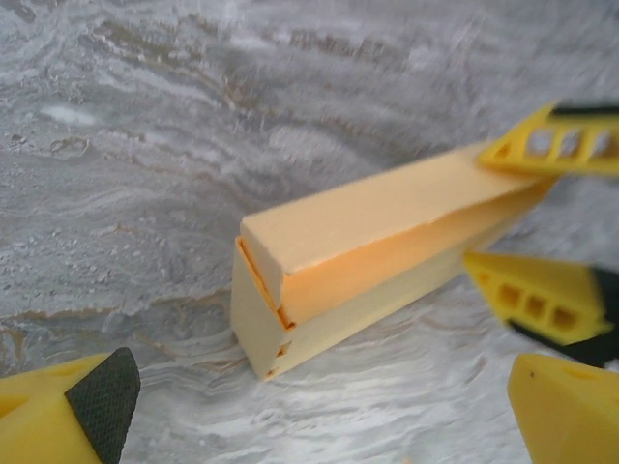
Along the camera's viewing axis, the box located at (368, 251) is 13.2 cm out.
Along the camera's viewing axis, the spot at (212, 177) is 26.2 cm out.
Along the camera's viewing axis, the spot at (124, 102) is 26.9 cm out.
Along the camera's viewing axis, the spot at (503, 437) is 23.7 cm out.
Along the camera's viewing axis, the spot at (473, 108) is 36.5 cm out.
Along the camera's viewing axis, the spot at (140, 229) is 23.4 cm out.
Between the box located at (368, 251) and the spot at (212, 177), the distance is 16.4 cm.
